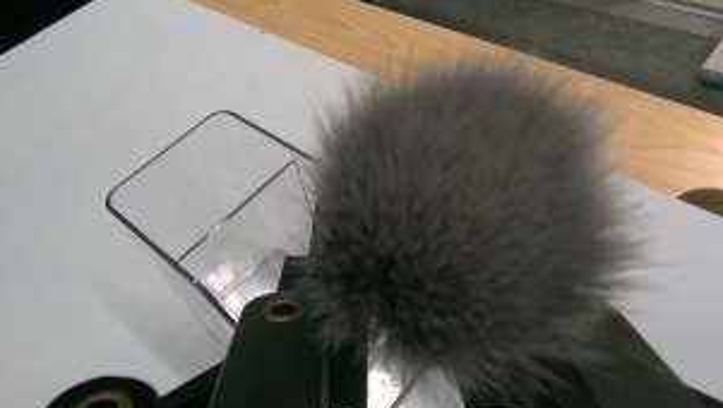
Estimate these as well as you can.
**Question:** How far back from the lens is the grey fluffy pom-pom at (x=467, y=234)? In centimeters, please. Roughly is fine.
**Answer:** About 7 centimeters

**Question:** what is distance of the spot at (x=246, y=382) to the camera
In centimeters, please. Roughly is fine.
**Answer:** About 6 centimeters

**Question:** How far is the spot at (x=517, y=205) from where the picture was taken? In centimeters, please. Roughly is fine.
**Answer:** About 7 centimeters

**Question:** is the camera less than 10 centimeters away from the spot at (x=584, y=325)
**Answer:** Yep

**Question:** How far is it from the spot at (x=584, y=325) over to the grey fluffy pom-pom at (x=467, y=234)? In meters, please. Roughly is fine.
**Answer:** About 0.02 meters

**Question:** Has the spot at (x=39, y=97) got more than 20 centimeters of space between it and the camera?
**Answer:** Yep

